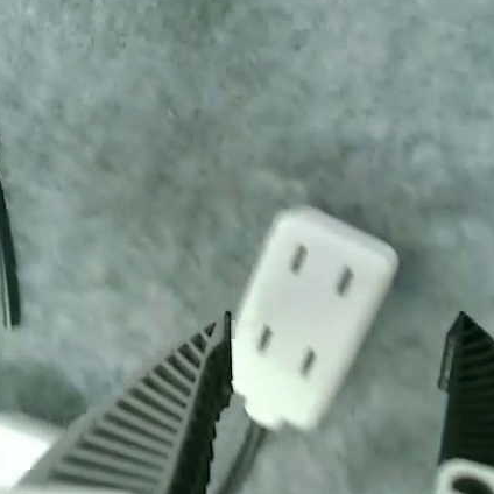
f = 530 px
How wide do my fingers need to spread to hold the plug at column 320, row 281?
~3 centimeters
